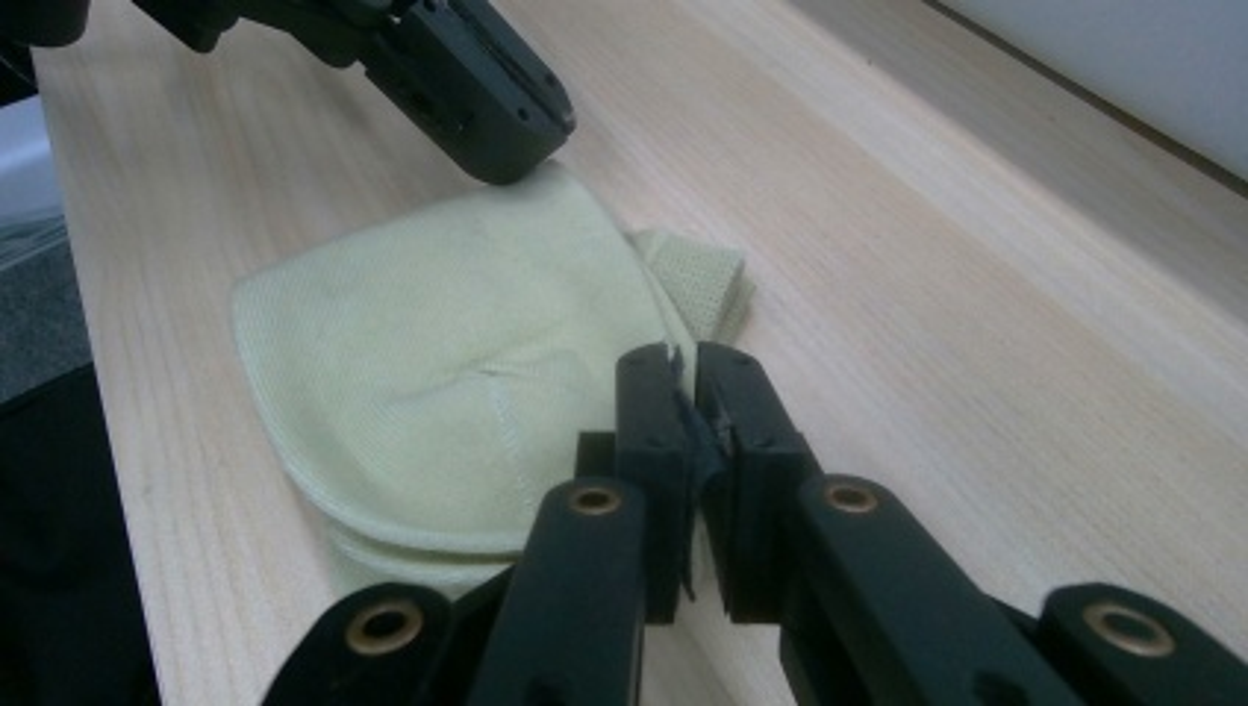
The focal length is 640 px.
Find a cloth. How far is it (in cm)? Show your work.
Pixel: (434, 336)
Edges: (287, 466), (739, 260)
Size in the image = √((739 − 287)² + (466 − 260)²) = 497 px
Real size ≈ 9.4 cm
Distance = focal length × real size ÷ size in the image = 640 × 9.4 ÷ 497 = 12.1 cm
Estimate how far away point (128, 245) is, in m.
0.172
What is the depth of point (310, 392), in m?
0.119
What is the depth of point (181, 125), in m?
0.195
